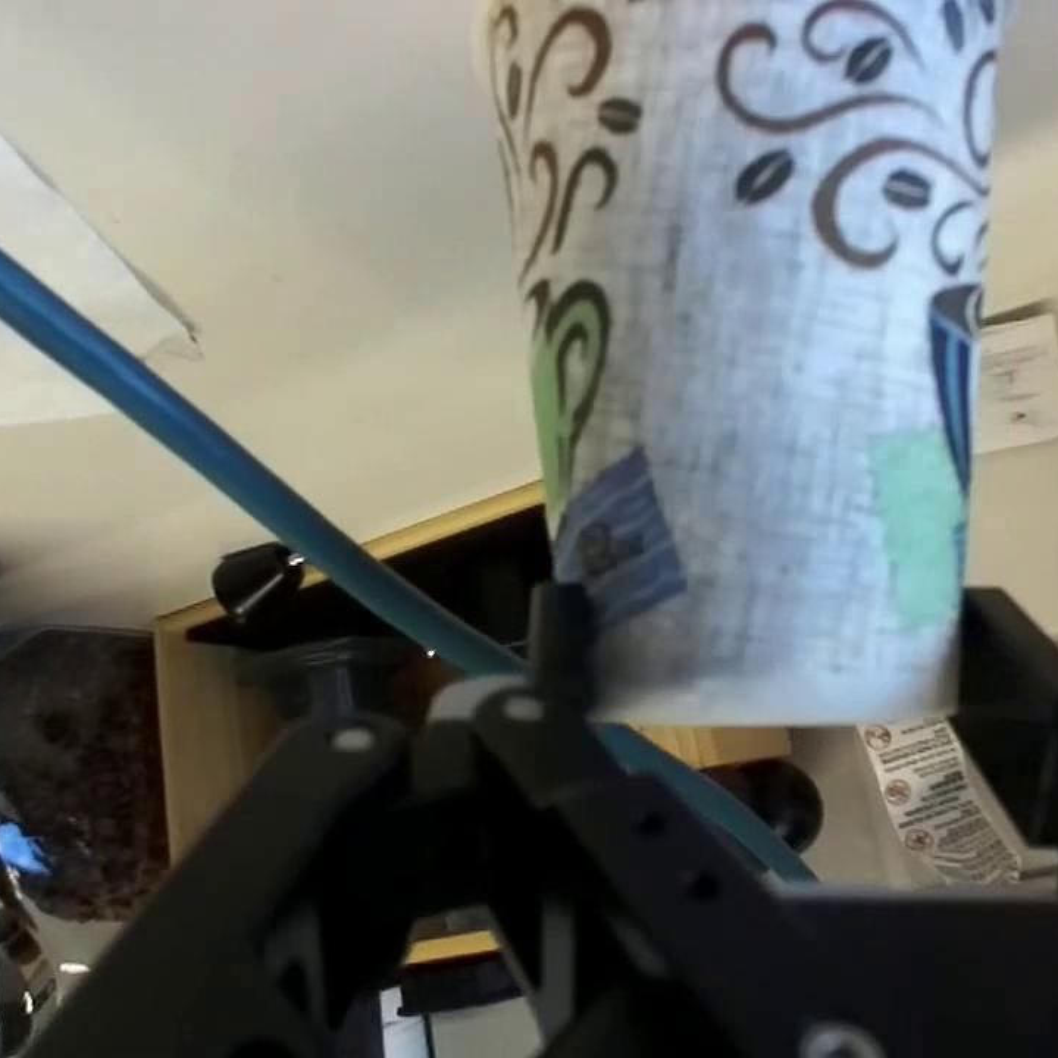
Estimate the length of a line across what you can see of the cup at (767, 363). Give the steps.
Actual size ≈ 6.5 cm
Endpoints: (532, 363), (976, 363)
Size in pixels = 976 − 532 = 444 px
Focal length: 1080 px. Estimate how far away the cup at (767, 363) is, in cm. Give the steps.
Depth = focal length × actual size / size in pixels = 1080 × 6.5 / 444 = 15.8 cm
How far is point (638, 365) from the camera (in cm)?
15.1
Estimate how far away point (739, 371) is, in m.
0.15
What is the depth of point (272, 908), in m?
0.09
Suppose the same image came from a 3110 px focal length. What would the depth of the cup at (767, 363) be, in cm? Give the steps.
Depth = focal length × actual size / size in pixels = 3110 × 6.5 / 444 = 45.5 cm
